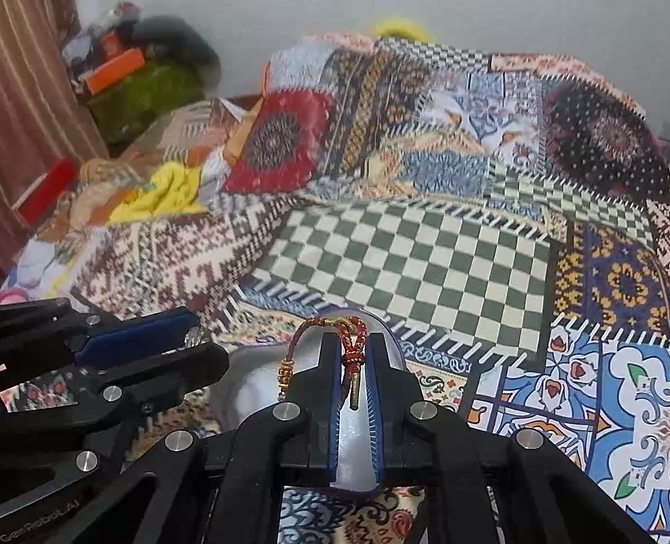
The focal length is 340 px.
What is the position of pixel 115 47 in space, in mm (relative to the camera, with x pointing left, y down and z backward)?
(948, -941, -1002)

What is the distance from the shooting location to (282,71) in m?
0.546

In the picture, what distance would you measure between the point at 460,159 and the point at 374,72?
27.1 cm

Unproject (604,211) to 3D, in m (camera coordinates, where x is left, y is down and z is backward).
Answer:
(-0.361, -0.079, -0.351)

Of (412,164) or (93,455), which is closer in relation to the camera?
(93,455)

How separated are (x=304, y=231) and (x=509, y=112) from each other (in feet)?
1.427

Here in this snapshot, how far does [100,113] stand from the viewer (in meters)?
1.267

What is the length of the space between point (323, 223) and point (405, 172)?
0.176 m

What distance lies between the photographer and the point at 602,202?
0.363 metres

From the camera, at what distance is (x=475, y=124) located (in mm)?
452

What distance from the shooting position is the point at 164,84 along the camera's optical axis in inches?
50.06

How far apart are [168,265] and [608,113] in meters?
0.666

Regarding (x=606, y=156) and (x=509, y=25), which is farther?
(x=509, y=25)

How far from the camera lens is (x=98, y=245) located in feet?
1.090

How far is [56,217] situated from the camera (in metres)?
0.719

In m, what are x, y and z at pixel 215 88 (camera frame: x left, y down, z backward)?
(0.634, -0.955, -1.541)

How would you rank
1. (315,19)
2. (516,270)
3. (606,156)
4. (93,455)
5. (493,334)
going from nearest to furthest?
(93,455), (493,334), (516,270), (606,156), (315,19)

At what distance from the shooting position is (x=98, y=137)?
1391mm

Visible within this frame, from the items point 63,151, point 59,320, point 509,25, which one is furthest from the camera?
point 63,151

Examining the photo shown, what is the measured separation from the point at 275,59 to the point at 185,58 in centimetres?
110.7

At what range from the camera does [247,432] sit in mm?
72

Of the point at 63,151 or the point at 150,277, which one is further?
the point at 63,151

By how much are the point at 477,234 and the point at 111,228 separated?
38.3 centimetres
